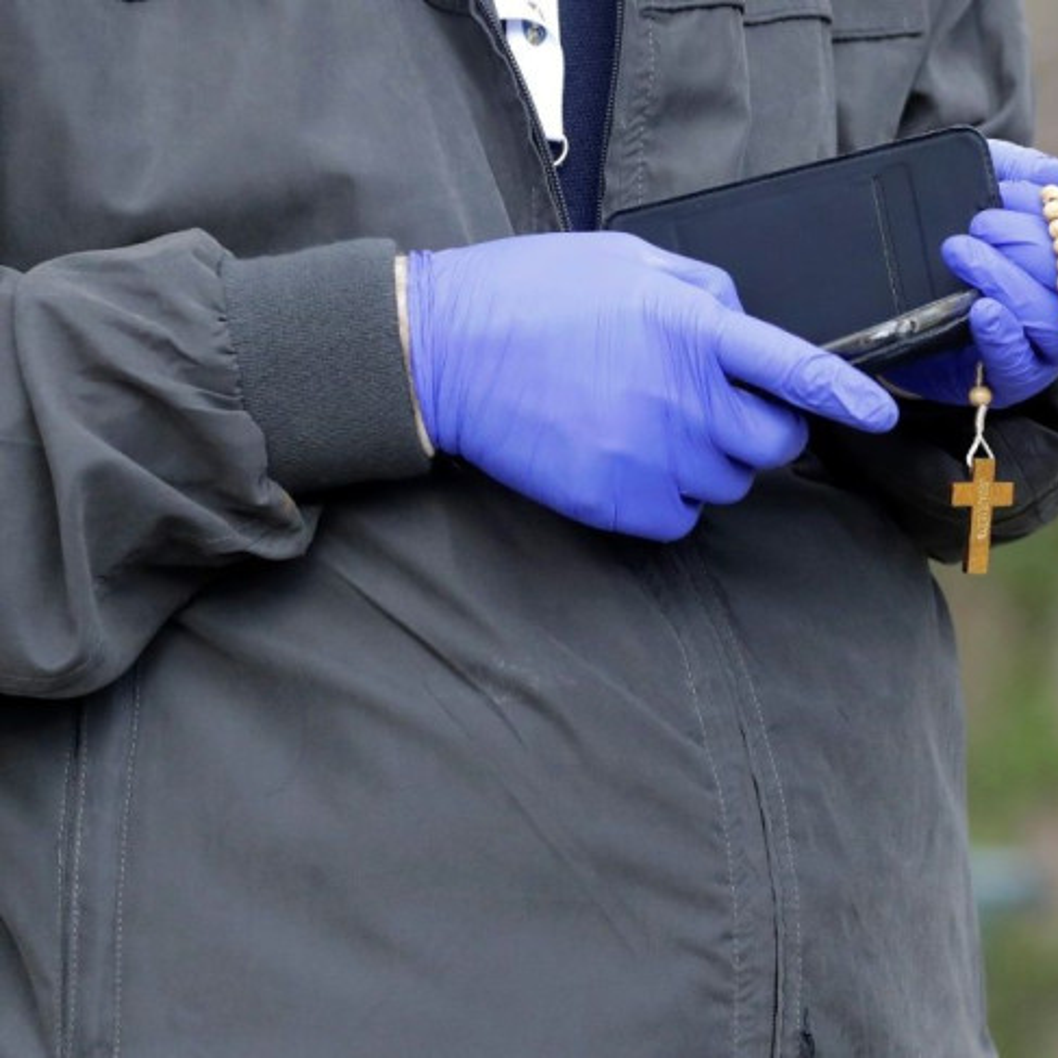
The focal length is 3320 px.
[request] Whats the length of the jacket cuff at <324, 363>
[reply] 0.08 metres.
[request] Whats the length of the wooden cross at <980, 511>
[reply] 0.04 metres.
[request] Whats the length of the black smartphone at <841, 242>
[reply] 0.15 metres.
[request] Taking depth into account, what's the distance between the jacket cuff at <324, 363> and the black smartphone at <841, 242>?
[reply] 0.21 metres.
